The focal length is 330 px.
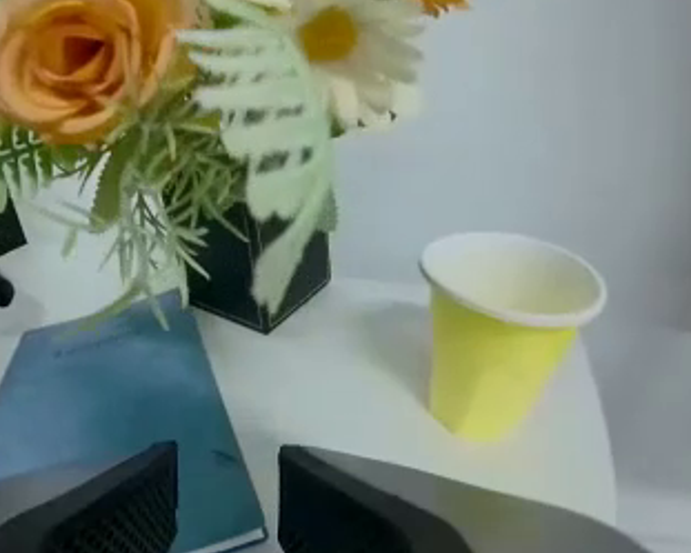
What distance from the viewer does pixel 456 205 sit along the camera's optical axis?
334 mm

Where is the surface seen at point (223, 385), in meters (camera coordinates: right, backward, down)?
(-0.068, -0.179, 0.064)

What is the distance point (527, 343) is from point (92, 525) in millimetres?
136

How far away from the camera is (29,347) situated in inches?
7.24

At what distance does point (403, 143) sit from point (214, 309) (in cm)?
21.8

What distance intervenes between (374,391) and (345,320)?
67 millimetres

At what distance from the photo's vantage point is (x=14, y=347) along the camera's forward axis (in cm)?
18.7

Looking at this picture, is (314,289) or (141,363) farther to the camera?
(314,289)

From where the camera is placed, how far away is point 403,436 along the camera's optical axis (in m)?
0.157

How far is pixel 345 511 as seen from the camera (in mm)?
73

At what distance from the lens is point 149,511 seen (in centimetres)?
7.2

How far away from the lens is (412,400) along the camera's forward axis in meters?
0.178

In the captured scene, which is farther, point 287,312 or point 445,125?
point 445,125

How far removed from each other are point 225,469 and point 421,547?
106mm

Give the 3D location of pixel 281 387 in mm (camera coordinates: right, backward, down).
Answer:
(-34, -181, 63)

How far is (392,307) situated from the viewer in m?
0.255

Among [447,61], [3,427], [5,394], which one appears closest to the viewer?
[3,427]

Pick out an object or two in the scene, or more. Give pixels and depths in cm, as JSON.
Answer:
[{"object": "yellow paper cup", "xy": [512, 332], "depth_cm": 11.6}]
